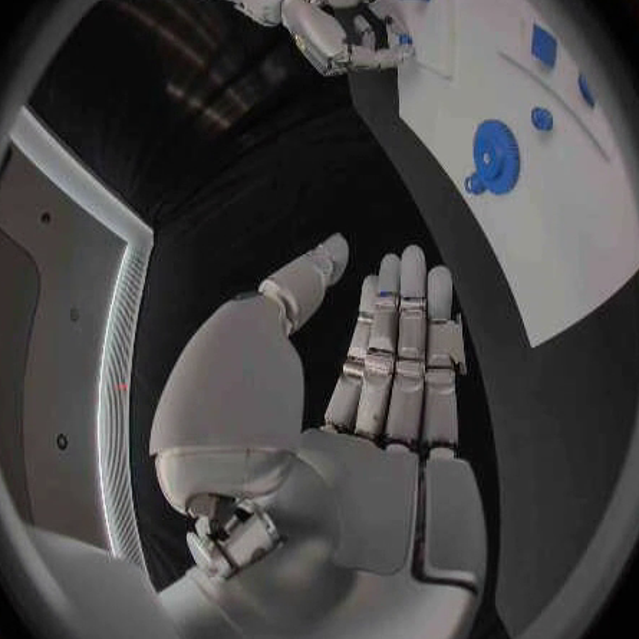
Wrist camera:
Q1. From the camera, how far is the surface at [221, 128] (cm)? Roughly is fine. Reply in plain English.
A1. The range from the camera to the surface at [221, 128] is 95 centimeters.

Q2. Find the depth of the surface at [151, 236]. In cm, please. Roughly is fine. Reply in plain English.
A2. Relative to the camera, the surface at [151, 236] sits at a depth of 121 centimeters.

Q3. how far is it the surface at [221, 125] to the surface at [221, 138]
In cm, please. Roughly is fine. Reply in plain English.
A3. The straight-line distance between the surface at [221, 125] and the surface at [221, 138] is 9 centimeters.

